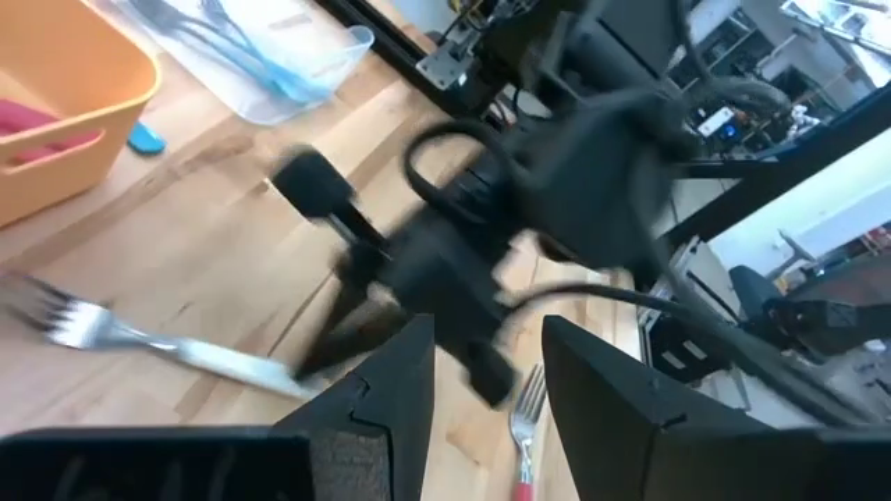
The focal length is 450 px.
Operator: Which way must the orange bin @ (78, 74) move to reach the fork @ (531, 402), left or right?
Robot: right
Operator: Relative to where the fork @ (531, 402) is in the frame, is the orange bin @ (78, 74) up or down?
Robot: up
